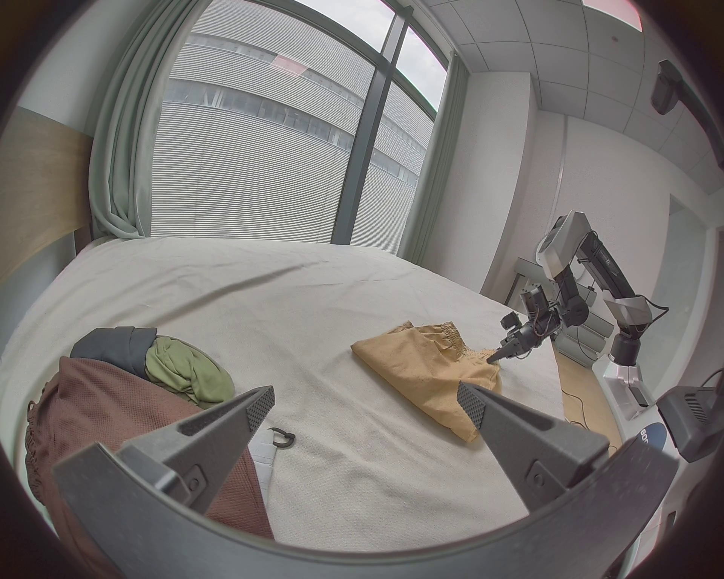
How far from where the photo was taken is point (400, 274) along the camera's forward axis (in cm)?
104.0

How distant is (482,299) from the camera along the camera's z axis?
100.8 cm

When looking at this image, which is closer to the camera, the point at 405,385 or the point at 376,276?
the point at 405,385

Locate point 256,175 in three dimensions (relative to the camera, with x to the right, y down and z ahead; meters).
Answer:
(-0.616, -0.673, 0.962)

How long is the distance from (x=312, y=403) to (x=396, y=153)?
191.1 centimetres

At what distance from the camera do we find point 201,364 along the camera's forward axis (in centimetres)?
20.2

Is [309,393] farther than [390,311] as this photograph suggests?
No

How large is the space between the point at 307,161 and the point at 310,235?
0.53m

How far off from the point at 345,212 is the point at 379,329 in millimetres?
1237

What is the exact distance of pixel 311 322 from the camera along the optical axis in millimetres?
423

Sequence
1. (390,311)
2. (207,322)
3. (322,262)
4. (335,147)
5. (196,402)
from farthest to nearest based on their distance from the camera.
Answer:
(335,147) > (322,262) > (390,311) > (207,322) > (196,402)

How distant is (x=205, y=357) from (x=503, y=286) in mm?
2788

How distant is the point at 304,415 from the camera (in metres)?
0.22

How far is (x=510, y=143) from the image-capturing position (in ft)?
4.58

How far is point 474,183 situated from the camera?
5.760ft

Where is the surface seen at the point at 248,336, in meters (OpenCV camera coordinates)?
(-0.207, 0.085, 0.321)

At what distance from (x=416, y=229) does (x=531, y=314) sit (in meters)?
1.74

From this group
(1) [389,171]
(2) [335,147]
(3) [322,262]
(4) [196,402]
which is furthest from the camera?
(1) [389,171]

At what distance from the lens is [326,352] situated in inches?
13.61

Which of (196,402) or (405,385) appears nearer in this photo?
(196,402)

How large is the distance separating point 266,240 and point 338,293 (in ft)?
2.43

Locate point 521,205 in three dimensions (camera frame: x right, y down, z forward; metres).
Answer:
(1.914, -1.013, 1.824)

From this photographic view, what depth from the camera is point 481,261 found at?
183.7 centimetres
